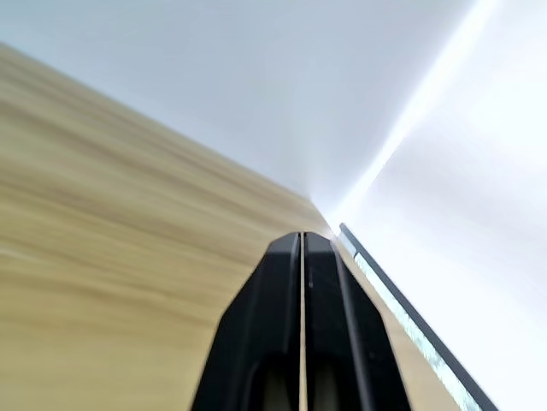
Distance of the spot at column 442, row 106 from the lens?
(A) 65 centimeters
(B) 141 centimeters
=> A
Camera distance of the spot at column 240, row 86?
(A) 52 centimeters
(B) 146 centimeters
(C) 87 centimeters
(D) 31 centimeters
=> A
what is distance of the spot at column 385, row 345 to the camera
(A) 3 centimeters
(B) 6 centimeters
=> B
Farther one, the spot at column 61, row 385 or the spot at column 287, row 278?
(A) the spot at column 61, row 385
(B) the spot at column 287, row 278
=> A
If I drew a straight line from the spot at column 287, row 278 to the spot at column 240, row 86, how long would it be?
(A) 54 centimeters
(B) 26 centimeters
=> A
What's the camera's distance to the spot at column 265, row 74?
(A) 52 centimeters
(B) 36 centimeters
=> A
